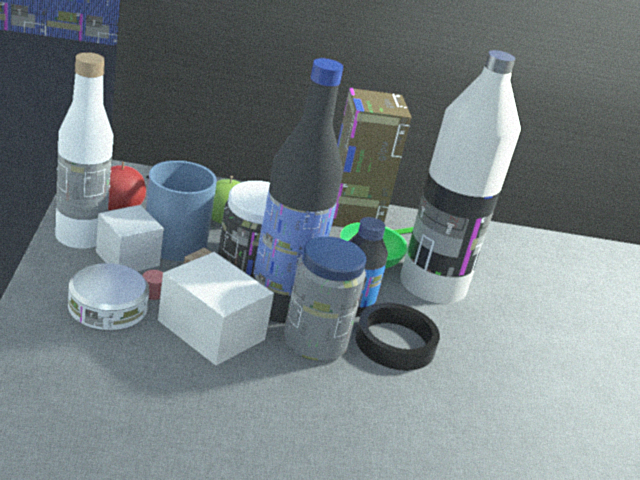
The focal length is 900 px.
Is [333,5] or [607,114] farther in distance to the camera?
[607,114]

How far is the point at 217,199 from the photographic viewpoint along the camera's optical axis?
1.158 m

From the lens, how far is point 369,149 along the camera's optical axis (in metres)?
1.181

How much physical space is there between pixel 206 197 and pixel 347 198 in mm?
225

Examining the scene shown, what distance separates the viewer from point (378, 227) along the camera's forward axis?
1028 millimetres

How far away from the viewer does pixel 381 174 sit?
1.203 m

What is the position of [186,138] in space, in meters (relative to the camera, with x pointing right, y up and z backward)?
(-0.243, 0.185, -1.642)

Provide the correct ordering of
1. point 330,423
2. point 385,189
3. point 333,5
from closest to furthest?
point 330,423, point 385,189, point 333,5

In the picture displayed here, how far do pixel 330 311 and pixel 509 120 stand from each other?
0.981 ft

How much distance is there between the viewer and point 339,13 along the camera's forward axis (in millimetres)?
1521

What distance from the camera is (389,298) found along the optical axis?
111.6 centimetres

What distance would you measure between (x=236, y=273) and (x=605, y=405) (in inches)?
17.28

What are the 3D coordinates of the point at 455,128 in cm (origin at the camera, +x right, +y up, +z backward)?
(15.3, 12.6, -102.1)

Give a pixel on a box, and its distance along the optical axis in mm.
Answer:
(369, 154), 1185 mm

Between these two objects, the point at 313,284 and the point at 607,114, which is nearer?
the point at 313,284

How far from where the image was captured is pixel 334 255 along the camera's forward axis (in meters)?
0.944

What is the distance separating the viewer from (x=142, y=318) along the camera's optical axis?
98.7cm

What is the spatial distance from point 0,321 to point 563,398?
2.027 ft
